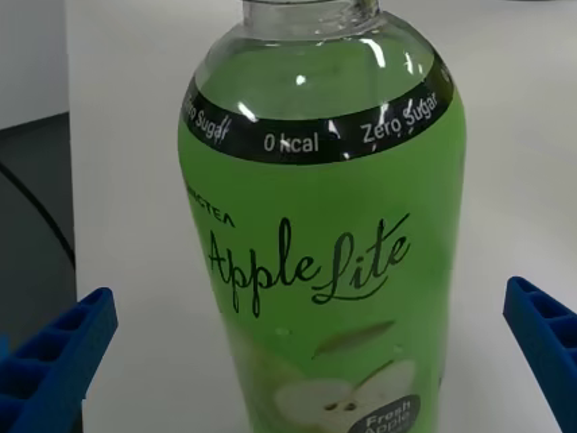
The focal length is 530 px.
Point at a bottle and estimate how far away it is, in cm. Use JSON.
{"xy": [324, 165], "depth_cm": 9.1}
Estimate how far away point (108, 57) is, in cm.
53.5
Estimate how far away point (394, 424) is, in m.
0.135
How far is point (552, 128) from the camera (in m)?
0.376
